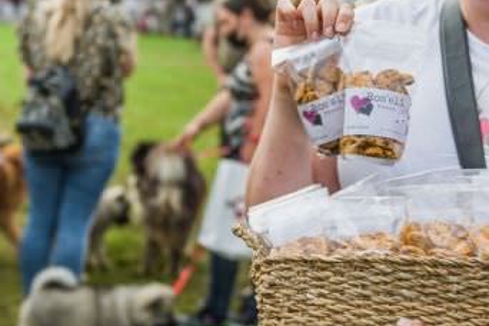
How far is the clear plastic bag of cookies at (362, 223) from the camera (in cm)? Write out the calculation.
Endpoints: (330, 223), (404, 223)
Physical span: about 10.6 cm
Span in the image = 404 - 330 = 74 px
Focal length: about 1040 px
Depth = focal length * physical span / span in the image = 1040 * 10.6 / 74 = 149.0 cm
